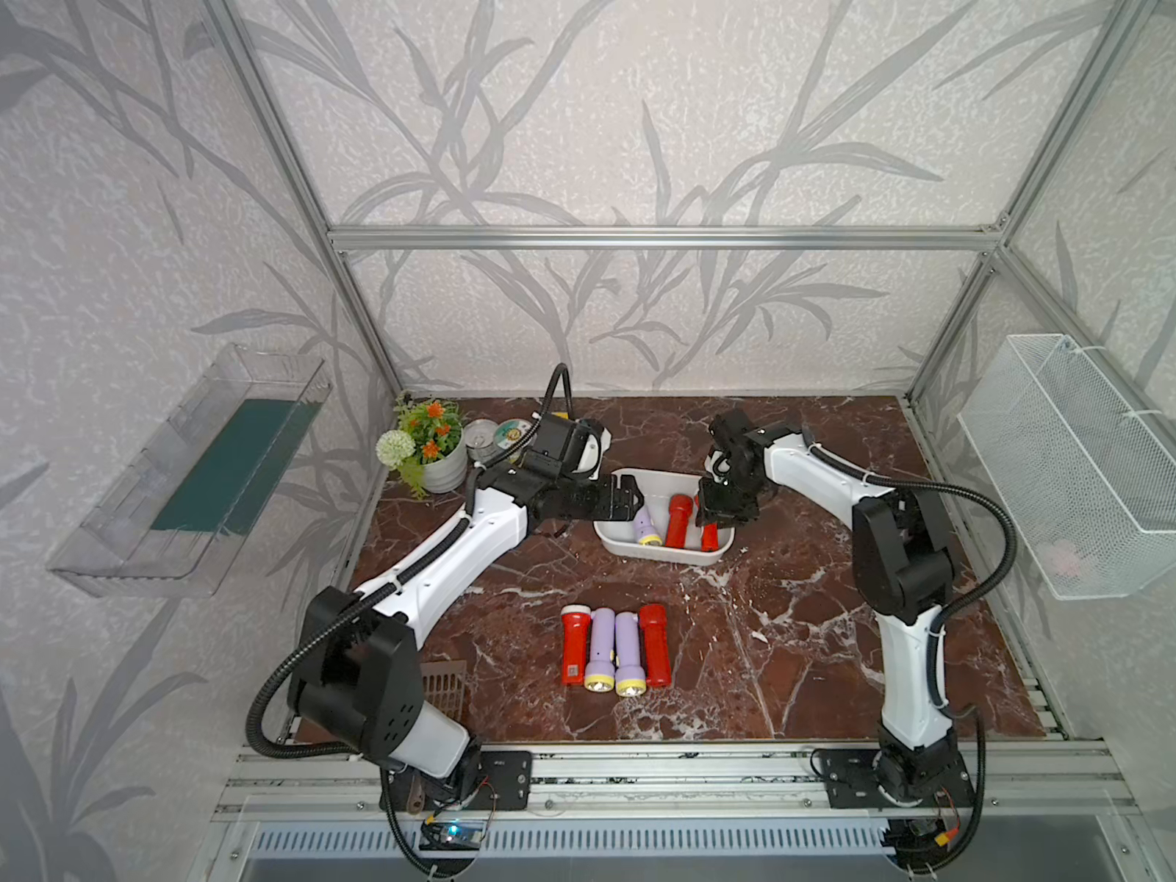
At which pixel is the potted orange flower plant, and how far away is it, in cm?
(428, 447), 96.9 cm
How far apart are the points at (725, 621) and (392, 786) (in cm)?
53.6
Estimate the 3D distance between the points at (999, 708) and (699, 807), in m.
0.478
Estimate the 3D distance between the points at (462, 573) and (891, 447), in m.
0.951
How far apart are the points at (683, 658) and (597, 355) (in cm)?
65.0
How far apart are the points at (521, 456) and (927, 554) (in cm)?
47.6
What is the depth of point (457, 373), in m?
1.230
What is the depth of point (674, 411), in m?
1.212
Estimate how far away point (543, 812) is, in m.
0.735
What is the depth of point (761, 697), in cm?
82.7
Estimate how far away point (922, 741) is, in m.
0.637
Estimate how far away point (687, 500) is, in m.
0.996
